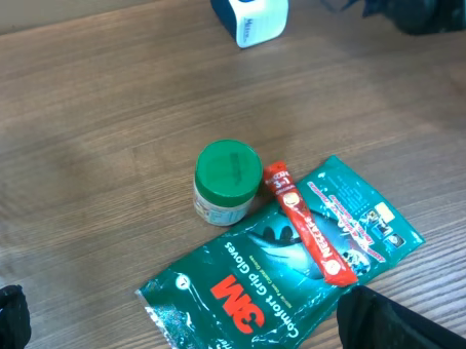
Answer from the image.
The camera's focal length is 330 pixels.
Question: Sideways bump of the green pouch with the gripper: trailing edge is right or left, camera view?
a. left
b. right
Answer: a. left

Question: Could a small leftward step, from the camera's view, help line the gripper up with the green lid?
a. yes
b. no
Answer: b. no

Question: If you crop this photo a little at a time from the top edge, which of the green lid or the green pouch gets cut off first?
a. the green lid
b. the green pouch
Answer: a. the green lid

